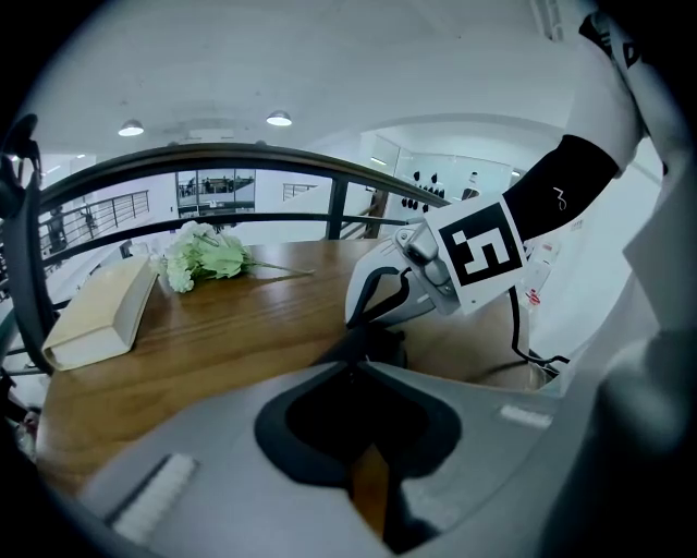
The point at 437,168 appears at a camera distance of 3.07m.
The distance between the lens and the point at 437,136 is 2.69m.
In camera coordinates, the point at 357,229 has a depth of 2.64m.
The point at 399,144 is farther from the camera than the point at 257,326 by 2.88m.
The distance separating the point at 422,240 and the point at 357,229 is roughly 2.65m.
